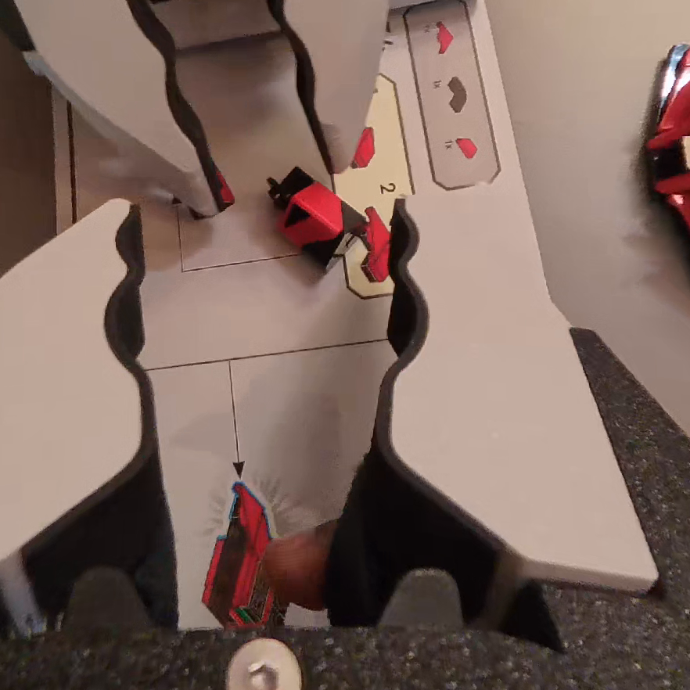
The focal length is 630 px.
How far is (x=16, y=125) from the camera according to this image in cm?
17.1

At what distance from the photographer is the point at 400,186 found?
16.3 centimetres

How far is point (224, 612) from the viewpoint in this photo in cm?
15.8

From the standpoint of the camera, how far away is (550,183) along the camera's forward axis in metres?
0.161

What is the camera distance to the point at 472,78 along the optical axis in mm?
163

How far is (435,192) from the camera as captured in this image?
16.2 centimetres

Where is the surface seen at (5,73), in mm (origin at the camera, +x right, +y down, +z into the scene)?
(-105, -85, 173)

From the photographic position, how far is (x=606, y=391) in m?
0.088

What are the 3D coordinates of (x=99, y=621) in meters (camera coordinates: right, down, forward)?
(-0.022, 0.024, 0.059)

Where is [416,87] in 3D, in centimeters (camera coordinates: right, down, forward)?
(1.9, -7.2, 16.4)

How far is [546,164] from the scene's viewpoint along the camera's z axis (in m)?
0.162

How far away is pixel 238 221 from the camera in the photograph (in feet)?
0.540
